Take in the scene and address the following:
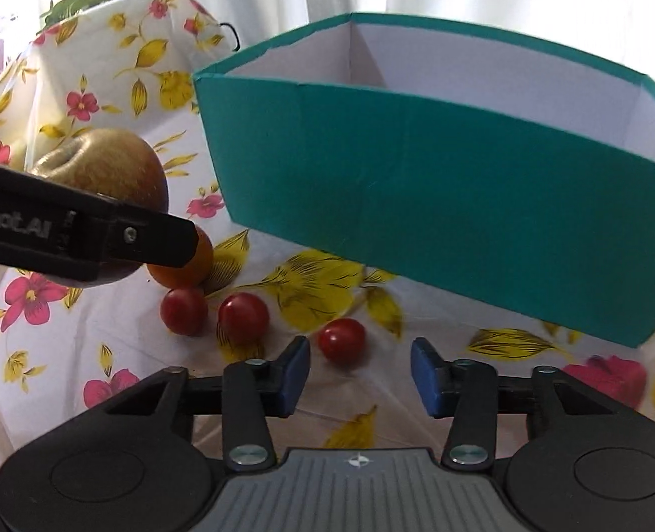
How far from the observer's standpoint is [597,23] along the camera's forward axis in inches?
10.90

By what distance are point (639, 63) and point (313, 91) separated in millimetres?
432

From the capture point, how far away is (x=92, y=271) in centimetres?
8.1

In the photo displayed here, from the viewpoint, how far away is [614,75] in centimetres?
21.1

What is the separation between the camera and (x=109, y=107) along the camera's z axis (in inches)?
13.99

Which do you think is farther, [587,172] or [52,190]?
[587,172]

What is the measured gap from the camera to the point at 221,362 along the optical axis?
0.597ft

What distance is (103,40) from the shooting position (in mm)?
330

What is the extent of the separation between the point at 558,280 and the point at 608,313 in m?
0.04

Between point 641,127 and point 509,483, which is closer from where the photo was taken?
point 509,483

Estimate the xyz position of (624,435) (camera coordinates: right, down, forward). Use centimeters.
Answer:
(5.5, 3.3, 4.8)

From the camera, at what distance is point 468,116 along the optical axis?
124 millimetres

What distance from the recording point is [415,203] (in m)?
0.17

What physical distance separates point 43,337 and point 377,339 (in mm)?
223

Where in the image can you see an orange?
(186, 275)

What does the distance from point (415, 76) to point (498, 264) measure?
231 mm

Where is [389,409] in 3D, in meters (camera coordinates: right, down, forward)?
(0.027, 0.065, 0.158)

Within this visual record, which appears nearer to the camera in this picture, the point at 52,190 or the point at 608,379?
the point at 52,190
